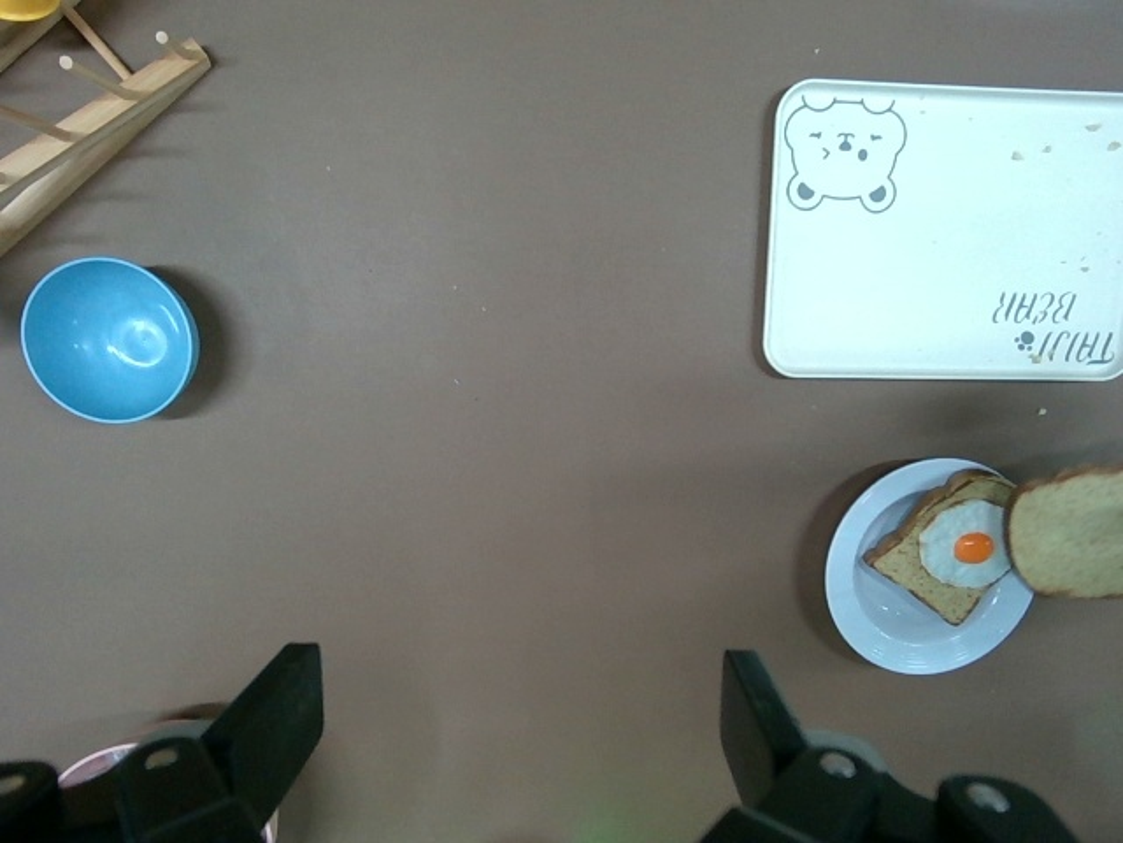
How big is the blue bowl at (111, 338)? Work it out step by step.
Real size ~ 13.3 cm
Edges: (50, 396), (163, 283)
Size in the image = sqrt((163 - 50)**2 + (396 - 283)**2) = 160 px
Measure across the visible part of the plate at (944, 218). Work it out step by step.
Real size ~ 26.7 cm
Edges: (942, 377), (946, 87)
Size in the image = sqrt((946 - 942)**2 + (377 - 87)**2) = 290 px
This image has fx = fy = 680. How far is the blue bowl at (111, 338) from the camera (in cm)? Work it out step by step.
Distance from the camera = focal length * real size / size in the image = 680 * 13.3 / 160 = 56.5 cm
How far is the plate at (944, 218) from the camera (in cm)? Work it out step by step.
Distance from the camera = focal length * real size / size in the image = 680 * 26.7 / 290 = 62.6 cm
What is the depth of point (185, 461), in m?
0.621
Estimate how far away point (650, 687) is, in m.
0.689
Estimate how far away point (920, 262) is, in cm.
64.3
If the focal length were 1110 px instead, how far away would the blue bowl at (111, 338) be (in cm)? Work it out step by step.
Distance from the camera = focal length * real size / size in the image = 1110 * 13.3 / 160 = 92.3 cm
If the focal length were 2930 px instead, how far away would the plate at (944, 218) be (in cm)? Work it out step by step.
Distance from the camera = focal length * real size / size in the image = 2930 * 26.7 / 290 = 269.8 cm
